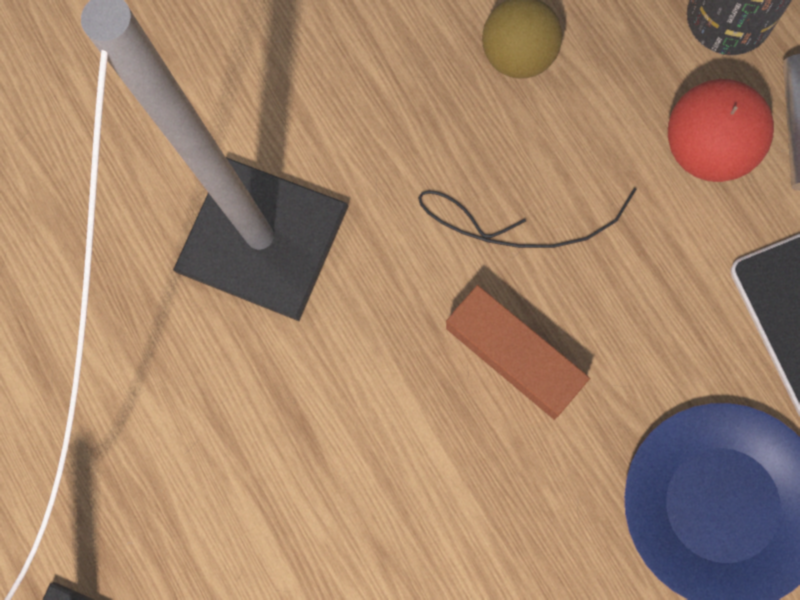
**Question:** what length is the block
**Answer:** 4.5 inches

**Question:** Ignore everything else; how wide is the block?
**Answer:** 1.7 inches

**Question:** how far apart the plate near column 718, row 504 and the ball near column 522, row 38
**Answer:** 15.8 inches

**Question:** please estimate depth for the block
**Answer:** 31.7 inches

